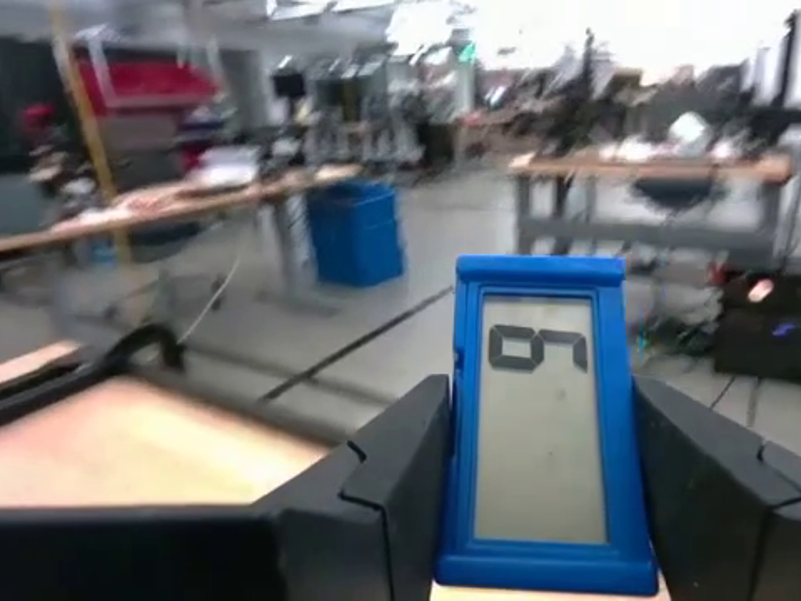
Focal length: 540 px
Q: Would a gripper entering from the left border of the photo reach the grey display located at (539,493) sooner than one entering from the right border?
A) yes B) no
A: B) no
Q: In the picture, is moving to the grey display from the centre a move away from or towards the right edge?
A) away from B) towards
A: B) towards
